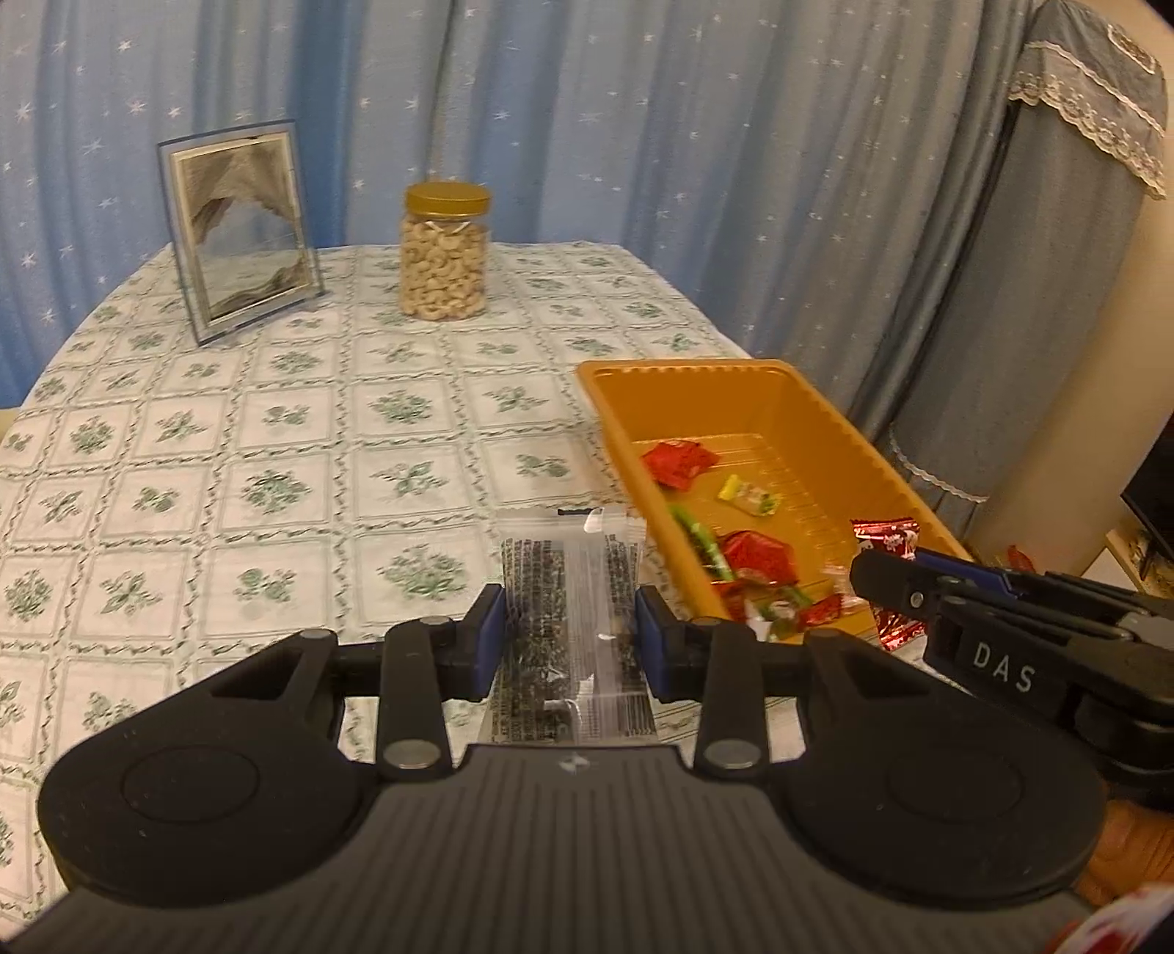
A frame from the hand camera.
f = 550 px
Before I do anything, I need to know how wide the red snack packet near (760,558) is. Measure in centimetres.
3.1 cm
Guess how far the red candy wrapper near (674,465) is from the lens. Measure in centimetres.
40.5 cm
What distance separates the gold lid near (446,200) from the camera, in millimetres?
499 mm
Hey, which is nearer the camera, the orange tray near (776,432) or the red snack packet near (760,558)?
The red snack packet
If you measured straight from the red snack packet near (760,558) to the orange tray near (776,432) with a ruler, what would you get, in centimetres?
17.8 cm
